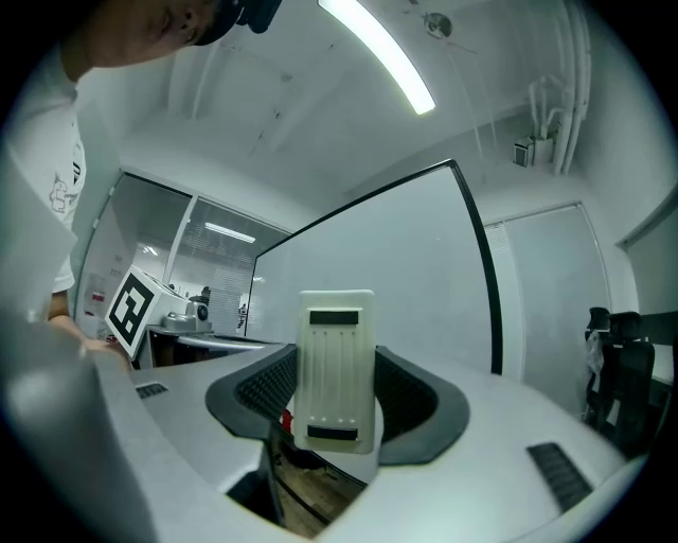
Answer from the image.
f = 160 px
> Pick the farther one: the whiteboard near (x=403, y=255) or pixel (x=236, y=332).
Pixel (x=236, y=332).
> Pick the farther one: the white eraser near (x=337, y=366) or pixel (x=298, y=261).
Pixel (x=298, y=261).
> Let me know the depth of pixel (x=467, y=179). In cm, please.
About 167.2 cm.
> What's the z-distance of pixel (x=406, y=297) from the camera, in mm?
About 349 mm.
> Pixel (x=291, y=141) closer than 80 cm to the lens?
No.
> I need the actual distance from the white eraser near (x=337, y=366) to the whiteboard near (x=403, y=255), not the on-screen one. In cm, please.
About 34.2 cm.
